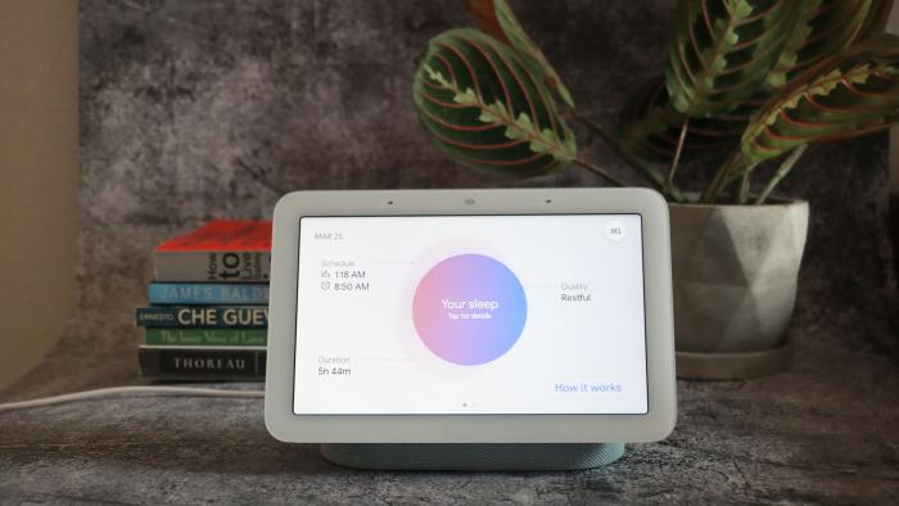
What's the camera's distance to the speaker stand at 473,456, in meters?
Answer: 0.591m
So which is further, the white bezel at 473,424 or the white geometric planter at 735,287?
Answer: the white geometric planter
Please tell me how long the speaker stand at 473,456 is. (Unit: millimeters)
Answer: 137mm
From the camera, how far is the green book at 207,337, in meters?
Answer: 0.737m
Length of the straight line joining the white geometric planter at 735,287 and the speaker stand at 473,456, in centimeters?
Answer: 21.2cm
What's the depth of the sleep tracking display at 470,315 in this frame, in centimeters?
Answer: 59.0cm
